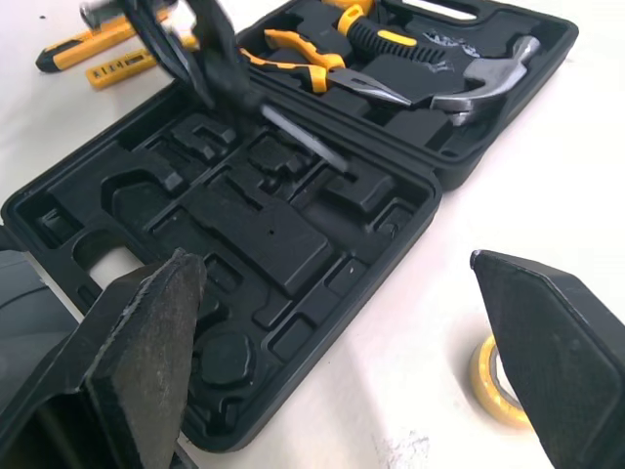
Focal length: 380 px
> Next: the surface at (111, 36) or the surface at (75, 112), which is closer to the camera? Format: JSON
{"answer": "surface at (75, 112)"}
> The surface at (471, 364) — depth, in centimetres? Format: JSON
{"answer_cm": 17.8}
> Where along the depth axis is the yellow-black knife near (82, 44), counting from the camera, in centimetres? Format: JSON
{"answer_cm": 36.7}
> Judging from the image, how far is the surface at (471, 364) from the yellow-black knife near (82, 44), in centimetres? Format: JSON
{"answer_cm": 43.3}
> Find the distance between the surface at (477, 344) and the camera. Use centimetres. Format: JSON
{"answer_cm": 18.5}
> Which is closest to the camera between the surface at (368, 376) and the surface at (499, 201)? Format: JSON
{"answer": "surface at (368, 376)"}
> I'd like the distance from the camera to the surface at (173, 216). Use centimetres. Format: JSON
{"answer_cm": 23.9}
